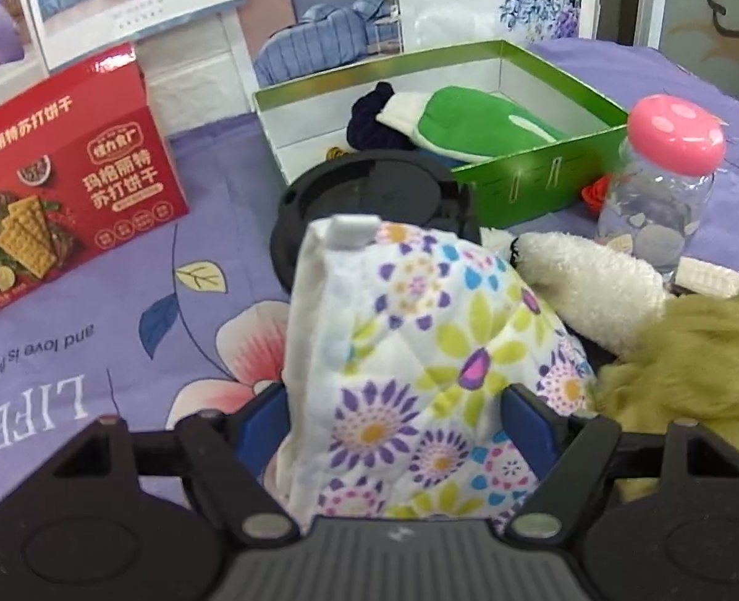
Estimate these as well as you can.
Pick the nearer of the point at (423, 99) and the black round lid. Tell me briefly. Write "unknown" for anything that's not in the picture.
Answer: Should be the black round lid.
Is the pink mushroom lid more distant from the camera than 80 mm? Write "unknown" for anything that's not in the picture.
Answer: Yes
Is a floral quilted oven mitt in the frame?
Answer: Yes
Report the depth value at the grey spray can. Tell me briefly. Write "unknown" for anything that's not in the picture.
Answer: unknown
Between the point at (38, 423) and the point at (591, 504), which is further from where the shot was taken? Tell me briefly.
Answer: The point at (38, 423) is farther.
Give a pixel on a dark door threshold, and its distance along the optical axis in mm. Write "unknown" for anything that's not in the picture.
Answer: unknown
